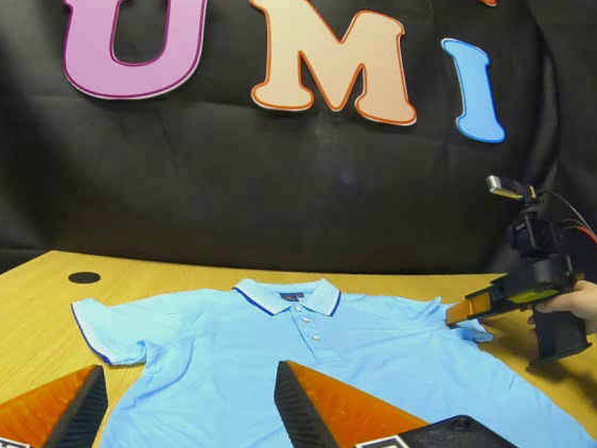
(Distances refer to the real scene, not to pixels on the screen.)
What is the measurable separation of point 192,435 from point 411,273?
61.6cm

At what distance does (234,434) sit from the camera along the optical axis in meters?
0.202

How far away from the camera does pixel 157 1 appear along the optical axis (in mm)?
506

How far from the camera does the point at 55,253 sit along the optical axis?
533mm

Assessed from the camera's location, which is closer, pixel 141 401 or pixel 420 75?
pixel 141 401

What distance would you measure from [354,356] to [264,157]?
1.342ft

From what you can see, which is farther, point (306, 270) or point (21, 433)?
point (306, 270)

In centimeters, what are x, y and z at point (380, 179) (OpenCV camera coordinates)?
(16.5, -9.6, 65.6)

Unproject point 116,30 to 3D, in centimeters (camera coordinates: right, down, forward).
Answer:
(-32.1, -44.4, 49.4)

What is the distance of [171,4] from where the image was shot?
1.678ft

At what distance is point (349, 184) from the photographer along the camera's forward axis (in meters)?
0.643

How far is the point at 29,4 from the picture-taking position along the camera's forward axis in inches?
16.19

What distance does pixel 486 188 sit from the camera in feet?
2.318

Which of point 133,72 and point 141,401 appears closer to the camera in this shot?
point 141,401

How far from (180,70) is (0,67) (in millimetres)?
406

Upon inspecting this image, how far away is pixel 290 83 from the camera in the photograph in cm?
58.9

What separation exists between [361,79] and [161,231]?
51.8cm
